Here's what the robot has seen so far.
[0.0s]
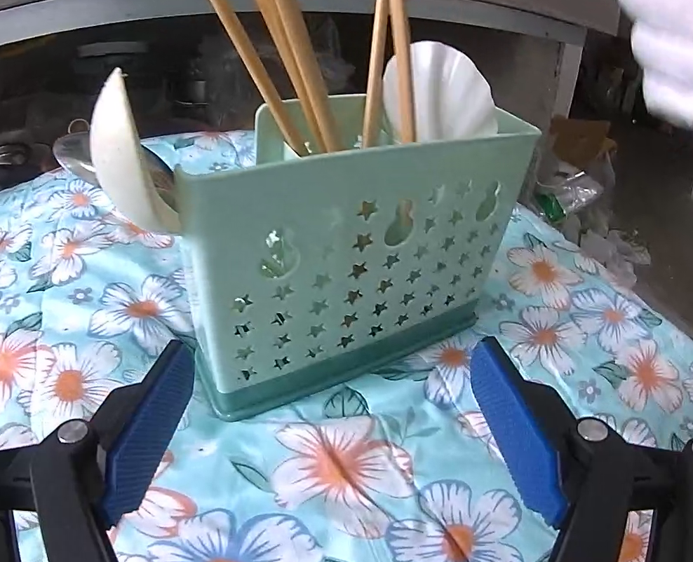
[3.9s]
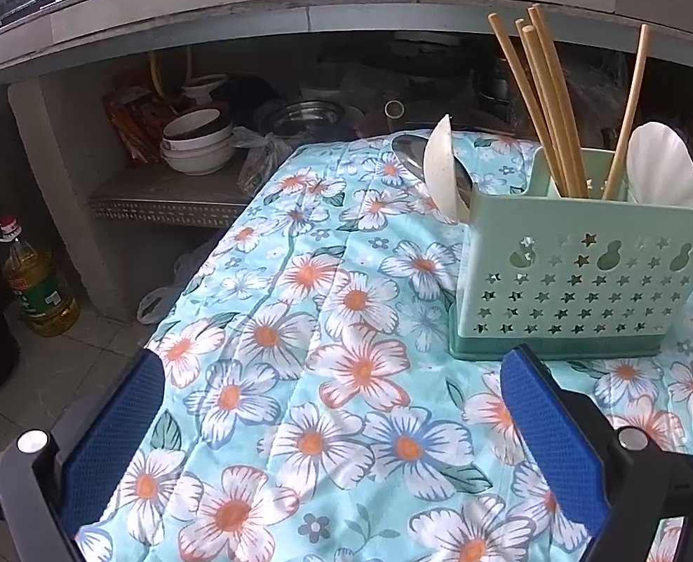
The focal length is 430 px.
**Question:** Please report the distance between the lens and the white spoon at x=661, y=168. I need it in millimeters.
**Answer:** 211 millimetres

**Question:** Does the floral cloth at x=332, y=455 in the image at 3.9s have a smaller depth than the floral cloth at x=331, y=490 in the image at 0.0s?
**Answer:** No

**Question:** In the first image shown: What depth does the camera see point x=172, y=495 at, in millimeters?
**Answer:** 168 millimetres

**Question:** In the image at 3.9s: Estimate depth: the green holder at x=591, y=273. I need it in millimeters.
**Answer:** 246 millimetres

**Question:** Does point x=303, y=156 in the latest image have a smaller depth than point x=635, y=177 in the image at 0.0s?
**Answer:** Yes

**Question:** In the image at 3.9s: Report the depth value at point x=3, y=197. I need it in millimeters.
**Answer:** 1058 millimetres

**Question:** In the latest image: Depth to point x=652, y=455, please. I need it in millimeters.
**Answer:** 64 millimetres

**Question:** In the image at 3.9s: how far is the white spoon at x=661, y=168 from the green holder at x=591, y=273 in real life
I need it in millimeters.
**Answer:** 83 millimetres

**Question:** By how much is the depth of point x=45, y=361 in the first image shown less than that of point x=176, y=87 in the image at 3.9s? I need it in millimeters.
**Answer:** 830 millimetres

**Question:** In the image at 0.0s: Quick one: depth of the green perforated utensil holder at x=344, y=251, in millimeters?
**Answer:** 187 millimetres

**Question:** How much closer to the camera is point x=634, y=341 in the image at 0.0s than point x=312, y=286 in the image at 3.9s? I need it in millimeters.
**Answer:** 83 millimetres

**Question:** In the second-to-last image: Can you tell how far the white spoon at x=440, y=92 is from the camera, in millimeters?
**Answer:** 191 millimetres

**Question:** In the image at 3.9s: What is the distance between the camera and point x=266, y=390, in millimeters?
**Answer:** 290 millimetres

